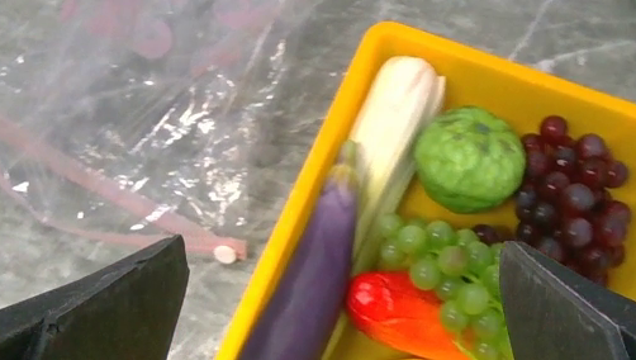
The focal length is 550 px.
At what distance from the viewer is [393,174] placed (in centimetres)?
38.4

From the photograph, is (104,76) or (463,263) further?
(104,76)

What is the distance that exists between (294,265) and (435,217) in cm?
12.4

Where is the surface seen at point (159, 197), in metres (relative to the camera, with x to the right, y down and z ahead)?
(-0.122, 0.013, 0.437)

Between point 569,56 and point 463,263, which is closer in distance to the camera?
point 463,263

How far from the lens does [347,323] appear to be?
0.386 metres

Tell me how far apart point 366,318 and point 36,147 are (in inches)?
11.98

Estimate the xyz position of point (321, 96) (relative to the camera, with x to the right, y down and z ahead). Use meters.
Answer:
(0.004, -0.068, 0.453)

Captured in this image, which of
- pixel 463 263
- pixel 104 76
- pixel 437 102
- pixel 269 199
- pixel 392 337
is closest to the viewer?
pixel 463 263

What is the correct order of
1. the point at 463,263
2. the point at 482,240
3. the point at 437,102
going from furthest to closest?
1. the point at 437,102
2. the point at 482,240
3. the point at 463,263

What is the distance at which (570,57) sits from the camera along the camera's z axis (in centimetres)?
44.4

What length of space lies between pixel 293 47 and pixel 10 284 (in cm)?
28.5

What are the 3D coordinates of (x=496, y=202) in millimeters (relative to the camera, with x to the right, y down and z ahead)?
(119, 15, 359)

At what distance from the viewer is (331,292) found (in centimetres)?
33.0

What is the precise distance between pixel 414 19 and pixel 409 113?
12.4cm

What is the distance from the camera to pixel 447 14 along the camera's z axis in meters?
0.468

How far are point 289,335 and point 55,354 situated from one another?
0.237m

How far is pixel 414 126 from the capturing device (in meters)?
0.386

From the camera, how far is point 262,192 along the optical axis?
1.413 feet

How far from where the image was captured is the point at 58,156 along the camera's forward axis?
0.456 m

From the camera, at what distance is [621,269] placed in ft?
1.196

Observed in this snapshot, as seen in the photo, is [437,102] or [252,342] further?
[437,102]

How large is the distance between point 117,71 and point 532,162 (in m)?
0.344
